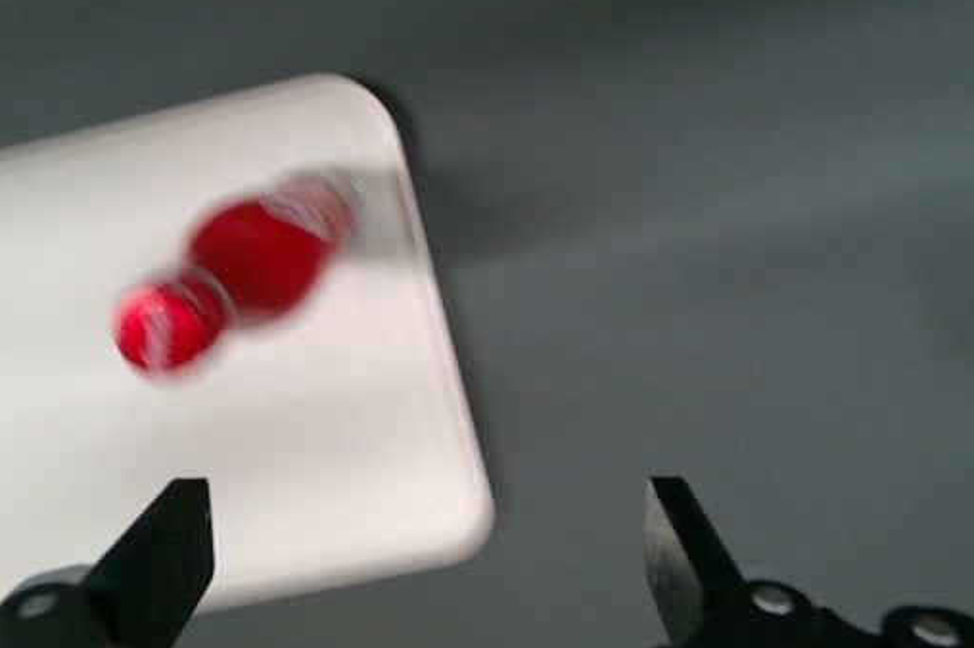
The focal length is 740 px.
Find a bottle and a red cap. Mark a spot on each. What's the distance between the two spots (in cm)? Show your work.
Bottle: at (259, 252), depth ~ 25.2 cm
Red cap: at (171, 319), depth ~ 20.6 cm
Gap in the image plane ~ 2.2 cm
Depth gap = 25.2 - 20.6 = 4.6 cm
Total distance = sqrt(gap in the image plane**2 + depth gap**2) = sqrt(2.2**2 + 4.6**2) = 5.1 cm
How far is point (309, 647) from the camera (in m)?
0.435
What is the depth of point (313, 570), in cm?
42.3
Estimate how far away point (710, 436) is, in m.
0.404
